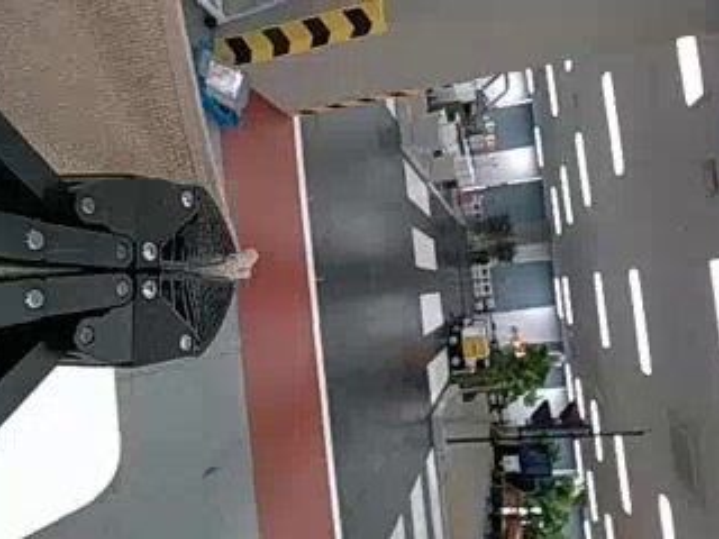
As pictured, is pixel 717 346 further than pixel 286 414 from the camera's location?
Yes

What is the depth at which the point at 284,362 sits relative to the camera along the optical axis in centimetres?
260.4

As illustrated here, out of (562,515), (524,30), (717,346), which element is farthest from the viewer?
(562,515)

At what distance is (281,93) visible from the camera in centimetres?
267.7

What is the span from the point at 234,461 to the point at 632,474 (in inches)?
282.36

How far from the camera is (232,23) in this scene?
7.266 ft

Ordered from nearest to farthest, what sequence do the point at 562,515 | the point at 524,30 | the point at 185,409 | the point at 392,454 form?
the point at 185,409 → the point at 524,30 → the point at 392,454 → the point at 562,515

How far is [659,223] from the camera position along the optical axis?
4561 millimetres

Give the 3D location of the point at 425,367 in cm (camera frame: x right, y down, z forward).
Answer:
(88.0, 128.4, 637.1)

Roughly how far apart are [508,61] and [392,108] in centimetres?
403.1

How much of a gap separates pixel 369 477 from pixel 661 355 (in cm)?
351.0

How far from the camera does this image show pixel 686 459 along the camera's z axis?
14.900ft

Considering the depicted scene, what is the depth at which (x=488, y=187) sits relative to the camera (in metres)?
14.301

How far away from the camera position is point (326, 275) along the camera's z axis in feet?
10.981

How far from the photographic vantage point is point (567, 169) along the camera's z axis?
9.705 m

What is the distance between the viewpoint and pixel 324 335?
3.185 metres

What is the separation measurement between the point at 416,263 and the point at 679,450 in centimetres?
370.8

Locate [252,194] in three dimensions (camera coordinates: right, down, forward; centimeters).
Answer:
(-53.0, -37.8, 249.8)

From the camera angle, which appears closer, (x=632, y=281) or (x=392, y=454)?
(x=392, y=454)

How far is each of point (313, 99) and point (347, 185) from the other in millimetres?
1307

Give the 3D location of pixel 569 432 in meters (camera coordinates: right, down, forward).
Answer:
(2.716, 2.107, 6.092)

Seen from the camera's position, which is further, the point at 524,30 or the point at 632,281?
the point at 632,281

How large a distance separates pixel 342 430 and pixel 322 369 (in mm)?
495
